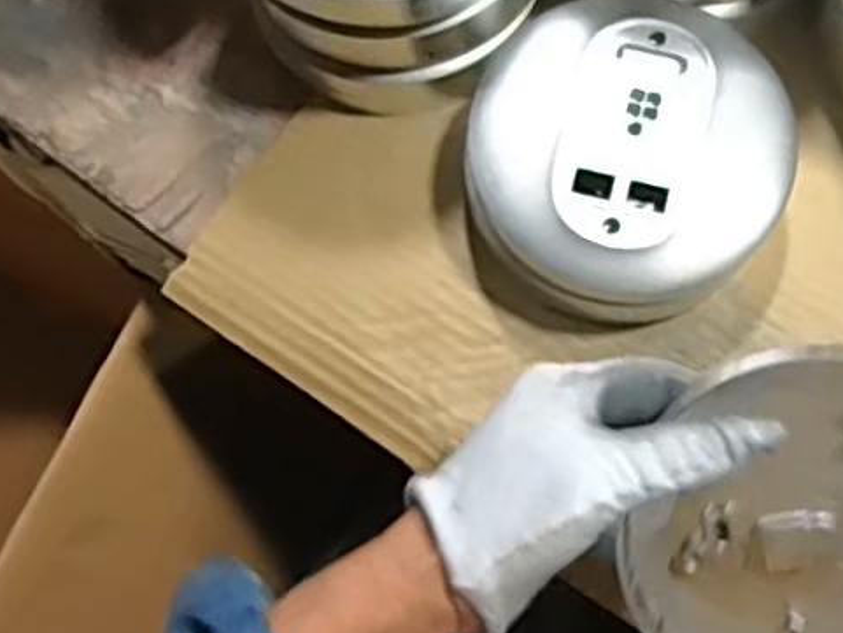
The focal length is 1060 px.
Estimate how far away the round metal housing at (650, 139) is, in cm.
46.4
